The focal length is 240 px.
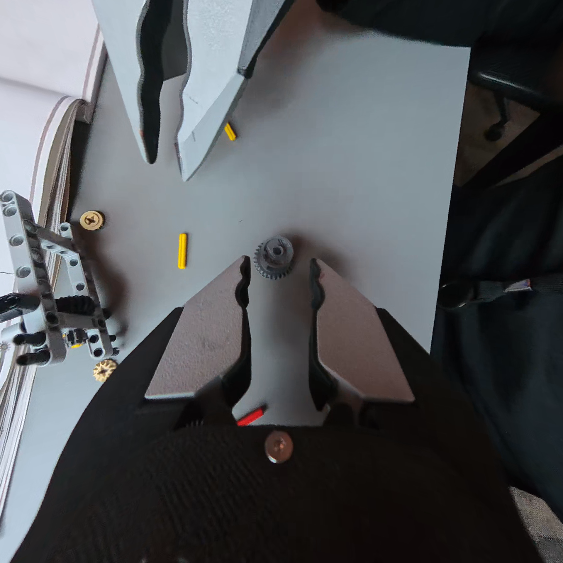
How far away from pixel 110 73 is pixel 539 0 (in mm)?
333

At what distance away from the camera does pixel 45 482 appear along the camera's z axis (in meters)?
0.134

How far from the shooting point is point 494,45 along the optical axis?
9.55 inches

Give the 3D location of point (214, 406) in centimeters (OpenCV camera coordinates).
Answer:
(-1.7, 3.3, 6.2)

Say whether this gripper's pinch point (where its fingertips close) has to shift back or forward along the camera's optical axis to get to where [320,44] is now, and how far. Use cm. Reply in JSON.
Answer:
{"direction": "forward", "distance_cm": 4.2}

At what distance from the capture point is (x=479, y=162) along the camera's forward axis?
104.6cm

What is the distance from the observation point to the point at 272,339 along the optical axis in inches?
6.41

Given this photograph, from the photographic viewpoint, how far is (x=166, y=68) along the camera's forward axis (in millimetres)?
131

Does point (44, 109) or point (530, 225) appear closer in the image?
point (44, 109)

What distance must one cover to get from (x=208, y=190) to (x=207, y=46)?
0.079m

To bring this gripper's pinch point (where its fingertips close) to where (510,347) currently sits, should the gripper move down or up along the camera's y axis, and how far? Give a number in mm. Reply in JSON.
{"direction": "down", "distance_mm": 66}

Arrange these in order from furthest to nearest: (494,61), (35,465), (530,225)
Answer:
(494,61) → (530,225) → (35,465)

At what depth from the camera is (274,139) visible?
0.179 metres

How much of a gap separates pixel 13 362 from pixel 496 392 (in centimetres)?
32.8

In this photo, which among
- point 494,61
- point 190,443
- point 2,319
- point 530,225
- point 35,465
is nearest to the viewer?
point 190,443

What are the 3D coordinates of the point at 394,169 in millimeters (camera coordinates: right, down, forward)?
(92, -91, 192)

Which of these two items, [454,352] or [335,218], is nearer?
[335,218]

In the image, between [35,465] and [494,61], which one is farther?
[494,61]

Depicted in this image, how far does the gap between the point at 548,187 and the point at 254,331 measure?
27.0 centimetres

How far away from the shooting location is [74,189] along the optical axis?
15.4 cm

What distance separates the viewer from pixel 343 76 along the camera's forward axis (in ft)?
0.637

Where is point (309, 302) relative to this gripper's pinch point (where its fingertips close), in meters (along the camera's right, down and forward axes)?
(0.020, 0.030, 0.017)

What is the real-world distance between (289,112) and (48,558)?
23.2 centimetres

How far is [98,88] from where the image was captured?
163 mm

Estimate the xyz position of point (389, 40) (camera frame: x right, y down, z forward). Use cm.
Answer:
(9.4, -21.0, 20.5)

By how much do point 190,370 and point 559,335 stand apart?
0.768ft

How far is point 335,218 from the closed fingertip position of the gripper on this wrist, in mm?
60
